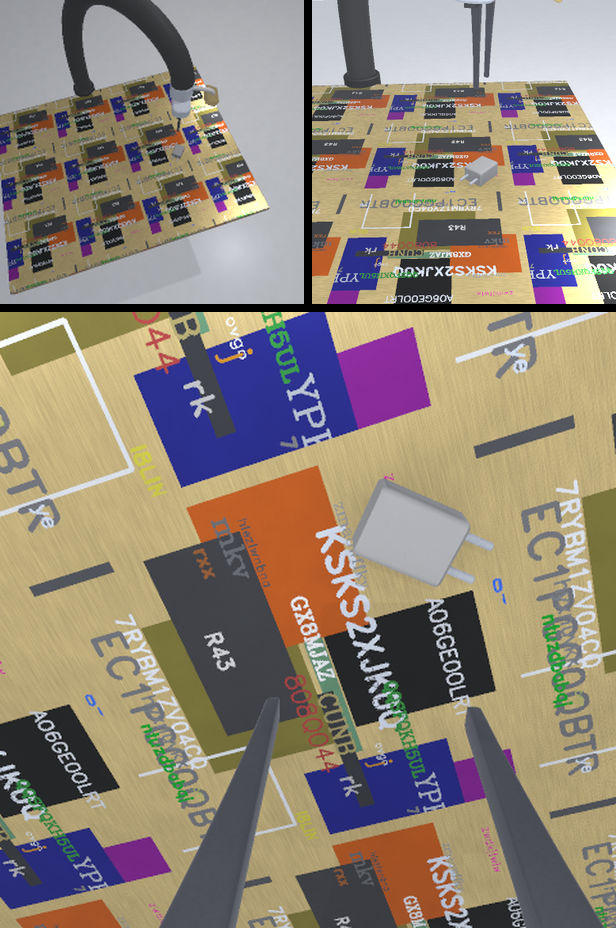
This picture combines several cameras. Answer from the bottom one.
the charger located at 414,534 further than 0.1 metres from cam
yes

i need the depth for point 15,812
0.386 metres

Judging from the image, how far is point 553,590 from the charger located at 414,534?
0.093 metres

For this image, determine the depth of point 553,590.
0.304 metres

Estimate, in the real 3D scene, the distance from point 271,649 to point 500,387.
0.177 metres

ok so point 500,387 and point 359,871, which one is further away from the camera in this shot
point 359,871

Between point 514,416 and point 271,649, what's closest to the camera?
point 514,416

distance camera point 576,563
0.297 metres

